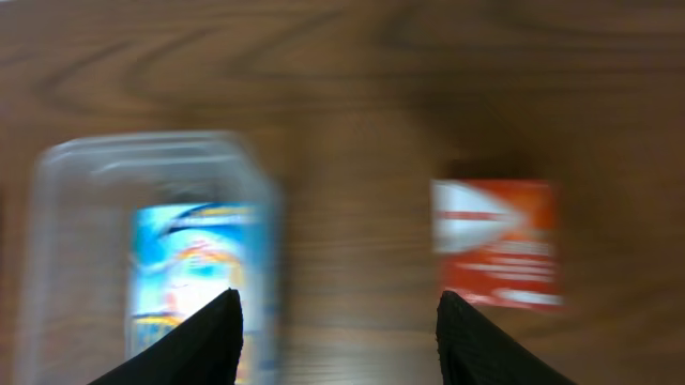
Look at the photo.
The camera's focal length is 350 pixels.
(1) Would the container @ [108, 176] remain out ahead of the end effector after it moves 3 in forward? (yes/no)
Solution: yes
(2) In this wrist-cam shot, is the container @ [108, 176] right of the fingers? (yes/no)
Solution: no
